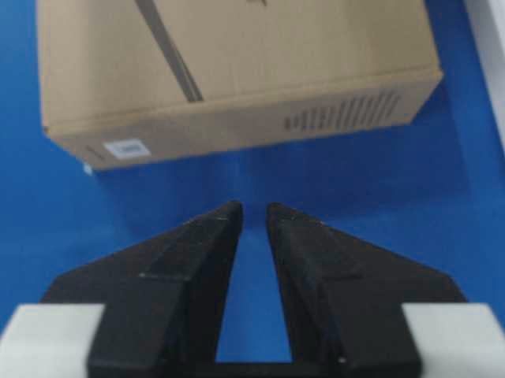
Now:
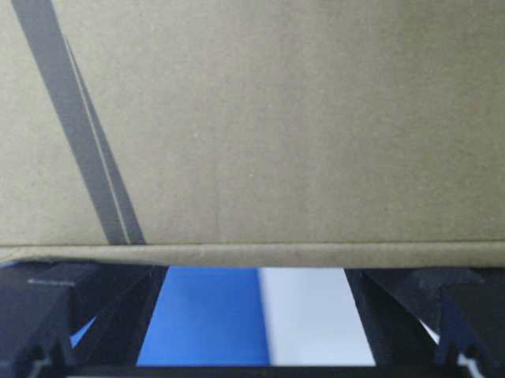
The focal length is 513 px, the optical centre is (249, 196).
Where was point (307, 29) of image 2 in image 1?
out of view
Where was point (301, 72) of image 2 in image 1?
out of view
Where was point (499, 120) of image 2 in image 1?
out of view
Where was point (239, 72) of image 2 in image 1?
out of view
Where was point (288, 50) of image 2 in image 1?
out of view
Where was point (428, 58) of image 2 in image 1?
out of view
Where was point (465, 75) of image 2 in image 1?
out of view
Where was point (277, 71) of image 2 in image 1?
out of view
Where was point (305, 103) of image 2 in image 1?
out of view
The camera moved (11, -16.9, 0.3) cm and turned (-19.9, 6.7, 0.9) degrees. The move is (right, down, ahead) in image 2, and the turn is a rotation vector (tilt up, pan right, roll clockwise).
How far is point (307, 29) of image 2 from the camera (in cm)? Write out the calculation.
In image 1: out of view, so can't triangulate
Estimated depth ≈ 8.6 cm
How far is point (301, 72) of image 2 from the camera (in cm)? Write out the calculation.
In image 1: out of view, so can't triangulate
Estimated depth ≈ 8.8 cm
